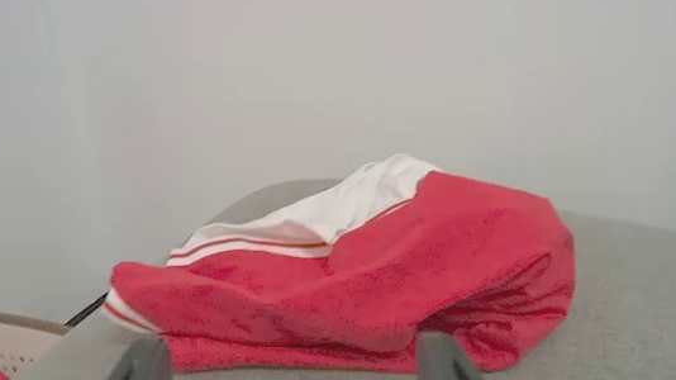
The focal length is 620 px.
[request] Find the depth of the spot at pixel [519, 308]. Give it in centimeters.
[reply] 30 centimeters
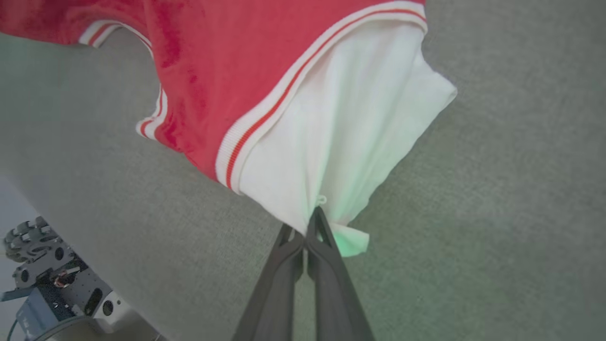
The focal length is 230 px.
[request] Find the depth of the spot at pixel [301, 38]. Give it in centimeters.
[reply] 14 centimeters
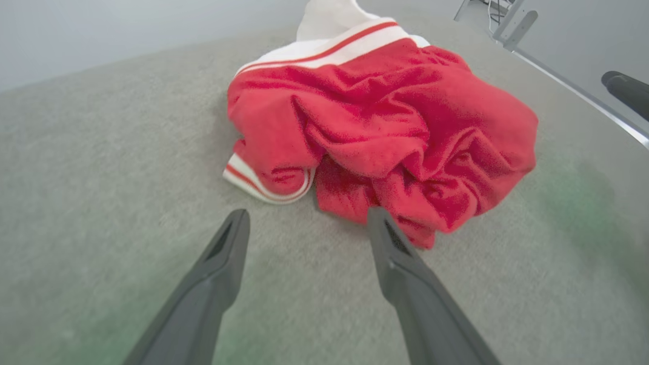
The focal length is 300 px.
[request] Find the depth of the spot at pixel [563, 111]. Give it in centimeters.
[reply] 35 centimeters
